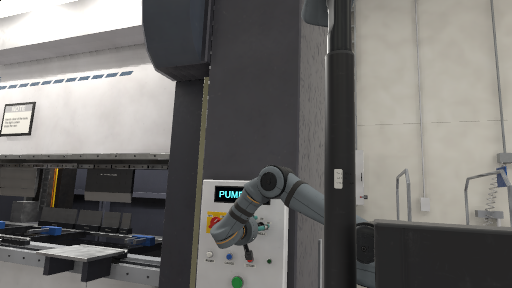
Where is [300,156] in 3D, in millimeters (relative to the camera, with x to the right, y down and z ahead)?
(191, 54, 1351)

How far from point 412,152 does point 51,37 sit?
4.879 meters

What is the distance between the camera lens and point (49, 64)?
2398 millimetres

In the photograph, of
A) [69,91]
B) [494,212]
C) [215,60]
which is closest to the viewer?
[215,60]

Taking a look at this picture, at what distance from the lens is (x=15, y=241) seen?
7.664 ft

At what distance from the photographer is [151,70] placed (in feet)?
6.730

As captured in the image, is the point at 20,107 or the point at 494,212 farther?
the point at 494,212

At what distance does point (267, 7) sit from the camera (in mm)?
1478

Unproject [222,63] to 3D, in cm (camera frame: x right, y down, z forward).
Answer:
(-16.1, -38.6, 151.1)

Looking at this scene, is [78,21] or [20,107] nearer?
[78,21]

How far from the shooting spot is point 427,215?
4777 mm

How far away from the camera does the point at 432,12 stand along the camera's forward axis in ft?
17.181

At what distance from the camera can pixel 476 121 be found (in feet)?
15.631

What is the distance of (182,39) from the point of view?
147.6 cm

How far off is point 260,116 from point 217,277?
0.700 meters

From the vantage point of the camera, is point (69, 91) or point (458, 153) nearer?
point (69, 91)

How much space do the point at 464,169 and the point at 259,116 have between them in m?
4.566

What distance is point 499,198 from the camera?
4509 mm

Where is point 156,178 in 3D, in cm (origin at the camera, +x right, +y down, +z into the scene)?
(-119.8, 41.6, 379.7)

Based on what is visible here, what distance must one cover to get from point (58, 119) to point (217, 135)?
149.0 centimetres

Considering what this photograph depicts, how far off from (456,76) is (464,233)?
18.110 ft

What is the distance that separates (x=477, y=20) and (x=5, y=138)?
630.4cm

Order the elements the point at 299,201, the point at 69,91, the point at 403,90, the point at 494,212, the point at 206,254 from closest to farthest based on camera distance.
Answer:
the point at 299,201
the point at 206,254
the point at 69,91
the point at 494,212
the point at 403,90
